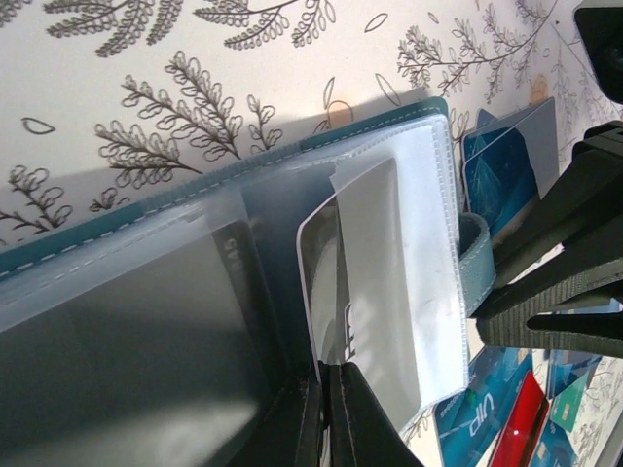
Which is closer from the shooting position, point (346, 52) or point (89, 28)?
point (89, 28)

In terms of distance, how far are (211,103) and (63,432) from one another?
0.215 ft

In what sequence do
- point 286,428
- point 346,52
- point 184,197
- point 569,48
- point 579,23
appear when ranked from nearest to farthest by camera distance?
point 286,428
point 184,197
point 346,52
point 579,23
point 569,48

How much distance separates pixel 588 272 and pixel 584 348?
0.118 feet

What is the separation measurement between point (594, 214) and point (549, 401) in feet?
0.48

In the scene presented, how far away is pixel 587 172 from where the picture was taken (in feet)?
0.52

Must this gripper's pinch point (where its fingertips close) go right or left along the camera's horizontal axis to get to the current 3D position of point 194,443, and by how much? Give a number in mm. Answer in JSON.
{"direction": "left", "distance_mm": 28}

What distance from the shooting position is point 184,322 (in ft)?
0.28

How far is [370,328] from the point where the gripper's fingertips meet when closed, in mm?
24

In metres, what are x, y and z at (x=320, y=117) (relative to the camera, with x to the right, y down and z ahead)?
(0.002, -0.029, 0.106)

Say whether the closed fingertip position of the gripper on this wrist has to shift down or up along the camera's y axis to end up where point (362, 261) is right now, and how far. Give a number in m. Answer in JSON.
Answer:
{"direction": "up", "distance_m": 0.027}

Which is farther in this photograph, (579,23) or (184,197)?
(579,23)

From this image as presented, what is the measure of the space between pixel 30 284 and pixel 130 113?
0.110ft

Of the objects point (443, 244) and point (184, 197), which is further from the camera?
point (443, 244)

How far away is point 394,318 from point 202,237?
64 mm

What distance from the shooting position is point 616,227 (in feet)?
0.44

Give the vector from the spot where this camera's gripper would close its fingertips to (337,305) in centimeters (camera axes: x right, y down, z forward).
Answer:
(0.3, -1.7, 0.7)

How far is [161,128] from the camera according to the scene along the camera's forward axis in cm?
8.1

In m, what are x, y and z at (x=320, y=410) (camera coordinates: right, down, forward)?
(0.002, 0.034, 0.081)

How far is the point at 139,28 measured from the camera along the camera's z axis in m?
0.08

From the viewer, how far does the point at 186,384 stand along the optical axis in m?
0.09

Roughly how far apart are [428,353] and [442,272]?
0.03 metres

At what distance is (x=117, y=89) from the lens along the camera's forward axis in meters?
0.07

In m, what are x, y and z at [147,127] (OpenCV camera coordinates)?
(-0.031, -0.020, 0.079)

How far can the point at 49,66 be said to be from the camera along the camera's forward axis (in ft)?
0.22

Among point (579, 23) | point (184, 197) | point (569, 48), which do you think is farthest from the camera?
point (569, 48)

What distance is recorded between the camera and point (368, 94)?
11.6 centimetres
